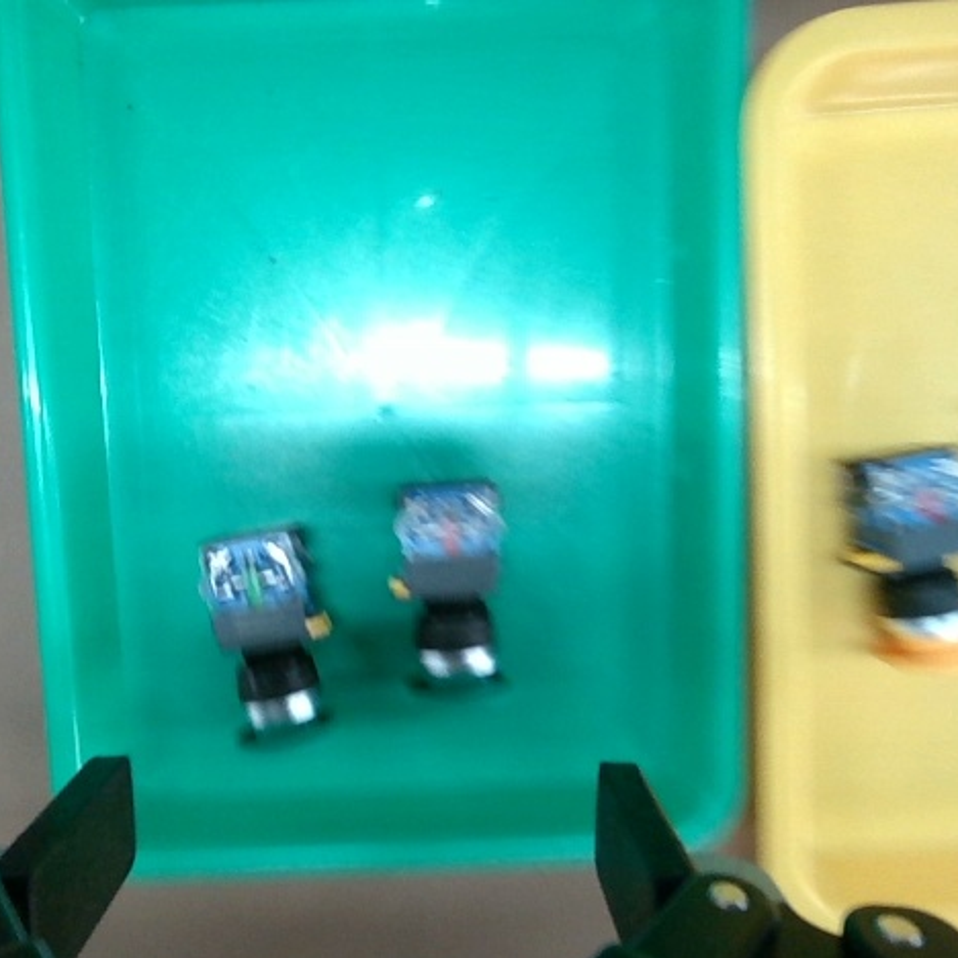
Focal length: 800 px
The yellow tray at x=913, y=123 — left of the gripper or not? No.
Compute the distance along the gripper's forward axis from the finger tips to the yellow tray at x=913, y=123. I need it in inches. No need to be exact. Approximately 6 in.
